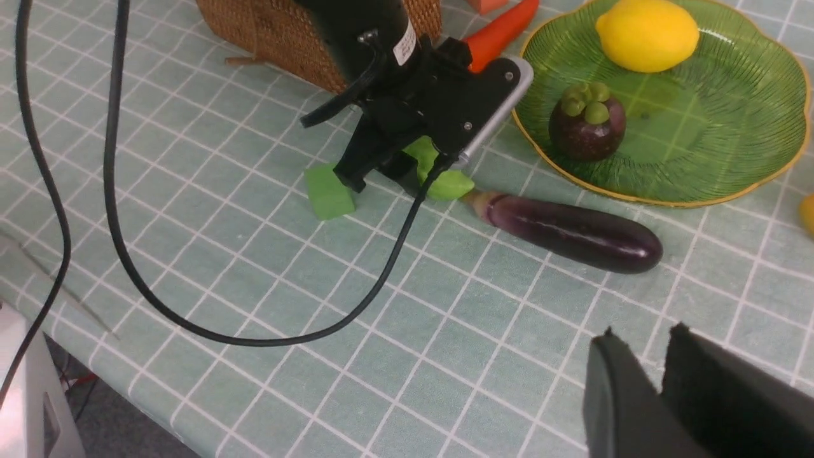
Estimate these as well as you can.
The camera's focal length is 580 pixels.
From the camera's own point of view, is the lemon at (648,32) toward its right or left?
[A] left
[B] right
[B]
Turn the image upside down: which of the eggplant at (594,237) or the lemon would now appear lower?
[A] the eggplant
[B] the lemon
[B]
